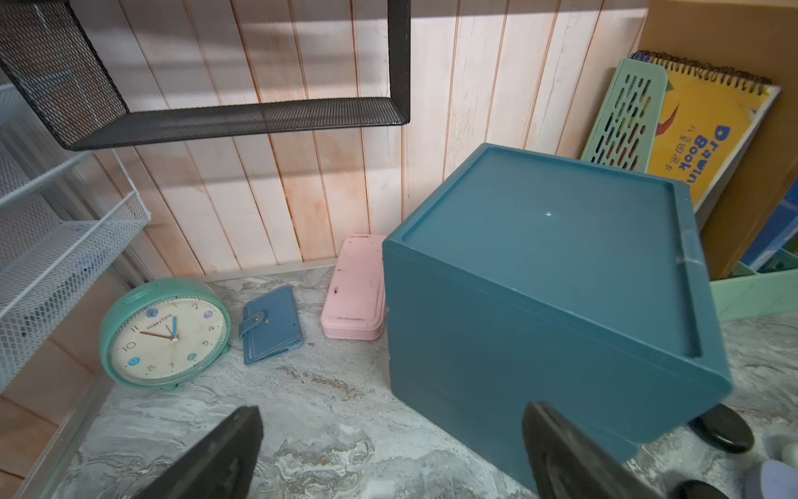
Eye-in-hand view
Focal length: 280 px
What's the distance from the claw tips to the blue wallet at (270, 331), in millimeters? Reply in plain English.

My estimate: 348 millimetres.

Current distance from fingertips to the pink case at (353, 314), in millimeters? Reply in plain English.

Looks like 304 millimetres.

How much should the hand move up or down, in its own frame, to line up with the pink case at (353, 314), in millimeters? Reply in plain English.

In the tool frame, the vertical correction needed to align with the pink case at (353, 314) is 160 millimetres down.

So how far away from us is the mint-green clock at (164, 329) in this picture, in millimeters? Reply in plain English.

Close to 326 millimetres.

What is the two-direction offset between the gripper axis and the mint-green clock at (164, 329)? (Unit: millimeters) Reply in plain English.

Shift 265 millimetres left and 132 millimetres down.

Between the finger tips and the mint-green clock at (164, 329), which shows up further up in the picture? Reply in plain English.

The mint-green clock at (164, 329) is further up in the picture.

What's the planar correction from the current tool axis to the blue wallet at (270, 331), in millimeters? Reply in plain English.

It's 171 millimetres left and 180 millimetres down in the gripper's frame.

